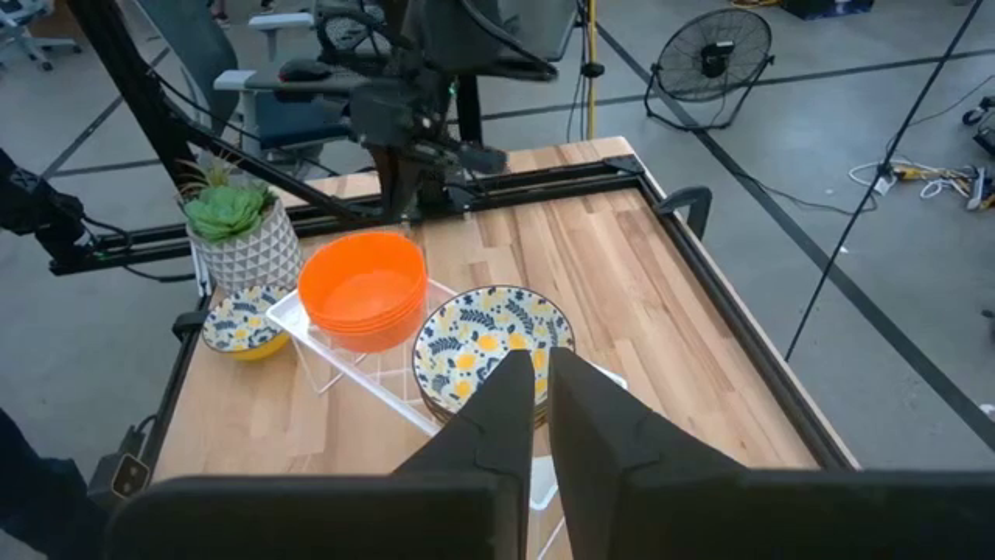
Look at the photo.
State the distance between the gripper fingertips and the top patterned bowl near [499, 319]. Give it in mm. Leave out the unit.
322

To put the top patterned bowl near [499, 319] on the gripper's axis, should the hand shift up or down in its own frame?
down

